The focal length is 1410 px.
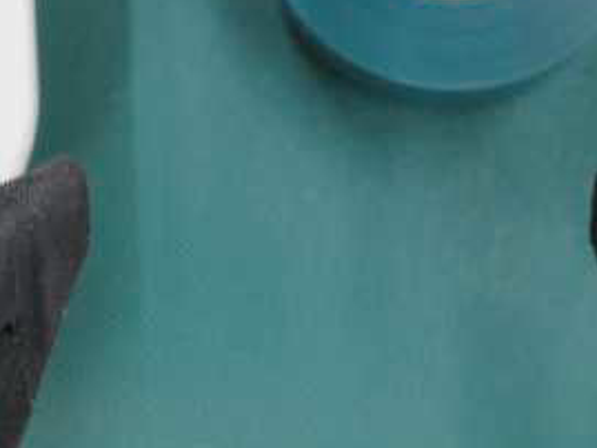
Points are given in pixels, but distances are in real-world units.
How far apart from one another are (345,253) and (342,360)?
0.065 feet

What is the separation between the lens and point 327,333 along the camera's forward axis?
263mm

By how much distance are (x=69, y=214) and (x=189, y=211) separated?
4.18 inches

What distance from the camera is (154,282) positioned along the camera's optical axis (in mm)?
265

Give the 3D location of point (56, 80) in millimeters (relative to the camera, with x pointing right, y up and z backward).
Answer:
(-46, 27, -269)

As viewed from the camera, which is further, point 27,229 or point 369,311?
point 369,311

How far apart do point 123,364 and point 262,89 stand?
0.058 m

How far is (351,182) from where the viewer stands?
0.267 meters

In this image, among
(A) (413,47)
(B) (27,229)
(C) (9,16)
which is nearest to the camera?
(B) (27,229)

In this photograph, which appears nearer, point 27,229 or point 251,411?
point 27,229

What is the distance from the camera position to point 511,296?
264 millimetres

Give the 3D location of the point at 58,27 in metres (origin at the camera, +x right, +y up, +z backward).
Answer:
(-0.046, 0.038, -0.270)

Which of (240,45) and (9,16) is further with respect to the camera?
(240,45)

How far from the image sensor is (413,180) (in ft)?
0.874

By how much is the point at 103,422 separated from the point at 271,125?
63 mm

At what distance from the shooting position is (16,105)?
0.748 ft

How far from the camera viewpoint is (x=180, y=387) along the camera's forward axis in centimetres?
26.2

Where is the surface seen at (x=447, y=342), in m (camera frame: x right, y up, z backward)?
(0.027, -0.022, -0.263)

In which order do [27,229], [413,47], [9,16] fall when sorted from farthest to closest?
1. [413,47]
2. [9,16]
3. [27,229]

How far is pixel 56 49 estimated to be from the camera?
27.0 centimetres

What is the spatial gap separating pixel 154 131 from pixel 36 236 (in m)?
0.121

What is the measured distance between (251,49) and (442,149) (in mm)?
41

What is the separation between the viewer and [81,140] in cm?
26.8
